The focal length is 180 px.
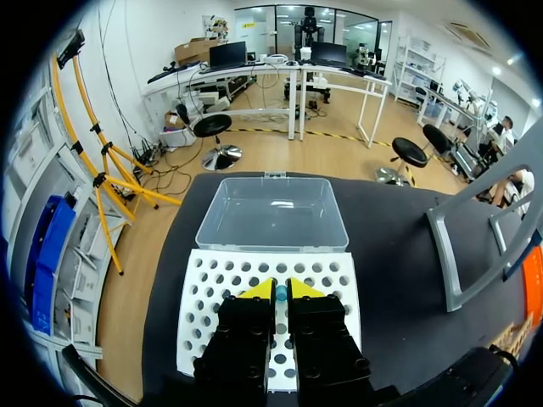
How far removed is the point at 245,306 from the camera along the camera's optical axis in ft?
0.26

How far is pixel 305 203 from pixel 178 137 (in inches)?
75.27

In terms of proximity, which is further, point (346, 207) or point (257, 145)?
point (257, 145)

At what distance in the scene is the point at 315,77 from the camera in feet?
7.34

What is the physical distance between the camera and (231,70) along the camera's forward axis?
41.59 inches

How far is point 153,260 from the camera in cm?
96.1

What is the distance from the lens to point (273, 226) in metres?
0.21

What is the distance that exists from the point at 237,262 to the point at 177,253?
0.402ft

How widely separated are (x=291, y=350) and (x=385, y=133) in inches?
96.22

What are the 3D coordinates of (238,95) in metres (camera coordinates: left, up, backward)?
(0.726, 2.049, -2.612)

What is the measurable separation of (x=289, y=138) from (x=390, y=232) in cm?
160.8

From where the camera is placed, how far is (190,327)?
97 mm

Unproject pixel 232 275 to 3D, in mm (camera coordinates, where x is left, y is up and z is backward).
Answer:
(35, -45, -122)

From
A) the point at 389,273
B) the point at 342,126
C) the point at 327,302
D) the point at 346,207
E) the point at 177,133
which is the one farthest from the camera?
the point at 342,126

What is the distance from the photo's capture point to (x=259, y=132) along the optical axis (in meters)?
1.77

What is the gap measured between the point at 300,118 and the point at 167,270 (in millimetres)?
1691

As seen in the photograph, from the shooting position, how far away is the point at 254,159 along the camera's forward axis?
1.50m

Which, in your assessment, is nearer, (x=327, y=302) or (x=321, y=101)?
(x=327, y=302)

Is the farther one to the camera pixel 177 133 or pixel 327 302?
pixel 177 133

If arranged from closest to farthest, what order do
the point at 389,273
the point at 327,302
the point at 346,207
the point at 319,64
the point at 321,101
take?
the point at 327,302 < the point at 389,273 < the point at 346,207 < the point at 319,64 < the point at 321,101

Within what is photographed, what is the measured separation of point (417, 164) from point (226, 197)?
4.237ft

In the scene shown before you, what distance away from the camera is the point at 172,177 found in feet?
4.65

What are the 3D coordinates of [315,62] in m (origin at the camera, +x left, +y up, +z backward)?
(-0.312, 1.346, -1.174)
